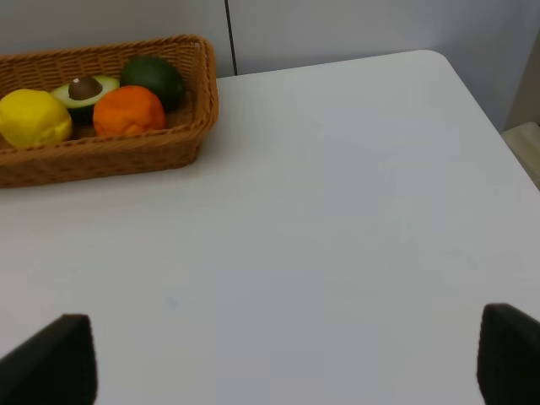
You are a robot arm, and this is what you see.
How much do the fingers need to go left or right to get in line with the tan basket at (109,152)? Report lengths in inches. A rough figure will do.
6in to the left
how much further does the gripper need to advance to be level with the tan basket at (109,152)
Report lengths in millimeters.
roughly 372mm
